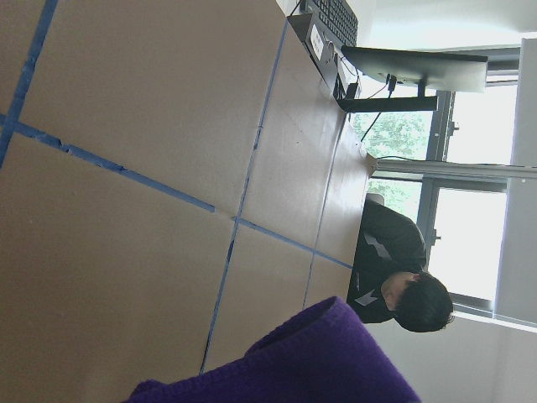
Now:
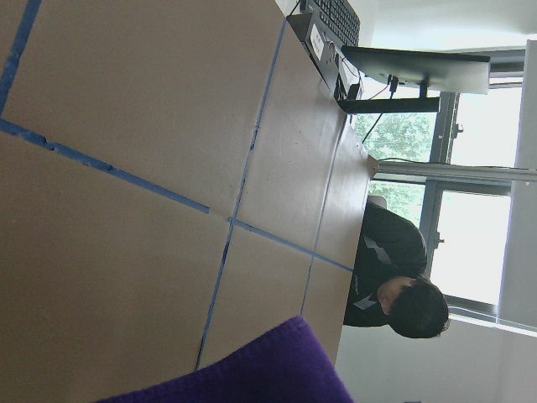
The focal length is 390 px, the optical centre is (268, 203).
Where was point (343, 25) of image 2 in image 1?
[342, 25]
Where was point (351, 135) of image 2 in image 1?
[351, 134]
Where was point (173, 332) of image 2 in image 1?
[181, 329]
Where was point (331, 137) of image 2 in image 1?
[331, 136]
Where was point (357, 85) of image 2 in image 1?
[356, 84]
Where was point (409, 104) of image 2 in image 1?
[408, 103]
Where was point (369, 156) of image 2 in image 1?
[368, 155]
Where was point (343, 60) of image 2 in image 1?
[342, 59]
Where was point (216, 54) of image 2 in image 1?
[221, 56]
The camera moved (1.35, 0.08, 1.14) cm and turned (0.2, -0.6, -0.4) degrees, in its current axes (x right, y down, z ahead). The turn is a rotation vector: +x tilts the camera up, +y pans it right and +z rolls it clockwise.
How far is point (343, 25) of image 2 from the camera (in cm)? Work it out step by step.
Match in image 1: (342, 25)
Lens distortion: small
With the camera's turn undone = (342, 25) rotated by (-0.2, 0.6, 0.4) degrees = (347, 27)
Disparity in x = 347 − 343 = 4 px, too small to triangulate
Estimated depth ≈ 122.4 cm
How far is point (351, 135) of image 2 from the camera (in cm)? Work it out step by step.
Match in image 1: (351, 134)
Lens distortion: small
With the camera's turn undone = (351, 134) rotated by (-0.2, 0.6, 0.4) degrees = (356, 136)
Disparity in x = 356 − 351 = 5 px, too small to triangulate
Estimated depth ≈ 118.2 cm
